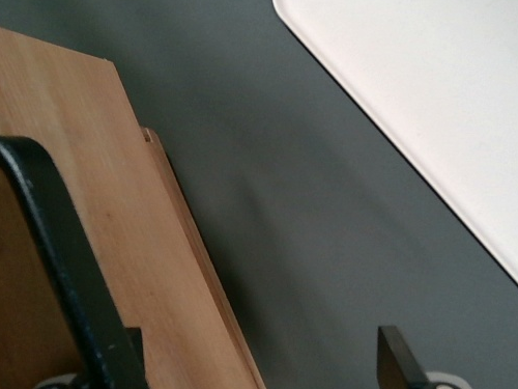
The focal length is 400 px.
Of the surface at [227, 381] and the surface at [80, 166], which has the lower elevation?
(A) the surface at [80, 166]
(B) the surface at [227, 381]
B
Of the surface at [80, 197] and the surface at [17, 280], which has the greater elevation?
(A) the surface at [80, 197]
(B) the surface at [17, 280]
B
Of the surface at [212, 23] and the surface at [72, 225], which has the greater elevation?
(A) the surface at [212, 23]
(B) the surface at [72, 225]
B
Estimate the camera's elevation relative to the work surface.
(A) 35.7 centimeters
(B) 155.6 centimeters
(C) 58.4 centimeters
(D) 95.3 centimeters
A
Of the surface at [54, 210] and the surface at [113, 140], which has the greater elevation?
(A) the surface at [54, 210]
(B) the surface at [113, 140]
A
